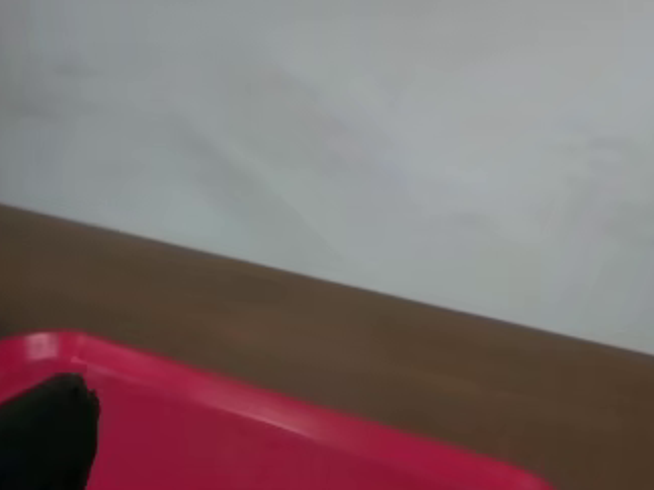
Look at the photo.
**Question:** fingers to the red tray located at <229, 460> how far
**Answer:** That's about 14.5in.

